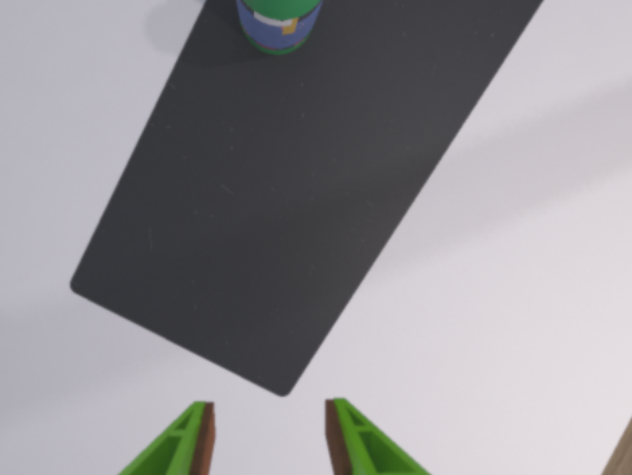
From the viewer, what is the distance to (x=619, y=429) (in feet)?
1.536

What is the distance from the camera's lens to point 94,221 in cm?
37.1

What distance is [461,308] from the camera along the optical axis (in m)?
0.424

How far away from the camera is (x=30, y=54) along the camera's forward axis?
1.124 feet

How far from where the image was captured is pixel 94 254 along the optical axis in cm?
37.5

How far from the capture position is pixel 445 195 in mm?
402

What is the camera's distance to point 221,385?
0.411 metres

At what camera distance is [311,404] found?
0.425 metres

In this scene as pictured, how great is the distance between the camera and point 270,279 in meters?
0.398
